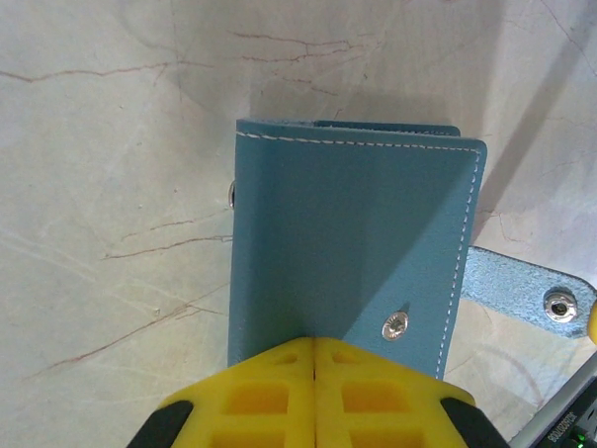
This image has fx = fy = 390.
| the wallet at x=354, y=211 distance along gripper axis | 10 millimetres |
| end effector lateral offset to the wallet | 9 millimetres right |
